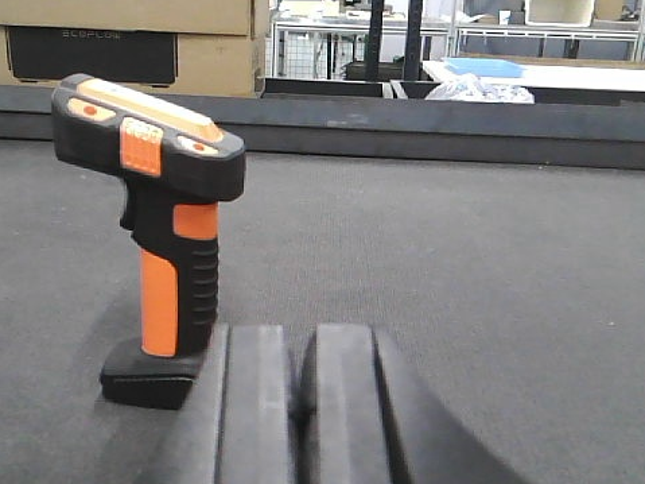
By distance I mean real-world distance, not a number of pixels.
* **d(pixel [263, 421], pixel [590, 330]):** 0.47 meters.
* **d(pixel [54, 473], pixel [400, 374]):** 0.30 meters.
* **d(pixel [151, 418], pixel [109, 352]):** 0.05 meters.
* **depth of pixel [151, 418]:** 0.39 meters.
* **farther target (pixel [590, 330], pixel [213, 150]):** Pixel [590, 330].
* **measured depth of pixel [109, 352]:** 0.41 meters.
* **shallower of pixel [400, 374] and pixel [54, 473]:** Pixel [400, 374].
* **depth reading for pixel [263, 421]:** 0.09 meters.
